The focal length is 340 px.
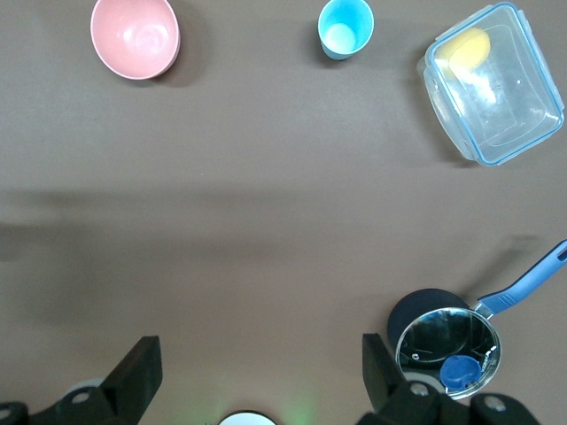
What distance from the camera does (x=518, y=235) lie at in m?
0.601

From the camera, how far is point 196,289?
2.126 feet

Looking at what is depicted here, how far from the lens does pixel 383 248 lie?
2.024ft

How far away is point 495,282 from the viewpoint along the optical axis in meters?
0.620

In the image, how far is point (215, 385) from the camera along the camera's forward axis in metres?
0.689

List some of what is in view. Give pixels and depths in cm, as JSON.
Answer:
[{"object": "sky-blue cup", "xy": [345, 27], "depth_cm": 53.8}]

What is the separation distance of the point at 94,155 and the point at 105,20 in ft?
0.721

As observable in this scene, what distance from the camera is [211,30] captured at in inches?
21.87

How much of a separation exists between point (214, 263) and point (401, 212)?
350 mm

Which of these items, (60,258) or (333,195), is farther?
(60,258)

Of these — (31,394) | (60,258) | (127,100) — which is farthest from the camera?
(31,394)

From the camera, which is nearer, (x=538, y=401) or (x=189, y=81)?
(x=189, y=81)

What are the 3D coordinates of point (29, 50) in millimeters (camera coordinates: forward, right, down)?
(574, -432, -276)

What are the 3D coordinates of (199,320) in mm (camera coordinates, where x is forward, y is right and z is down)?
(660, -166, 205)

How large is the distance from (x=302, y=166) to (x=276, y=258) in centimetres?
17.3

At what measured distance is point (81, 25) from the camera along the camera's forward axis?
56.2cm

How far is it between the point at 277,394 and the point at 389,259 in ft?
1.161

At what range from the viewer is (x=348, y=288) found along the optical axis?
2.083 feet
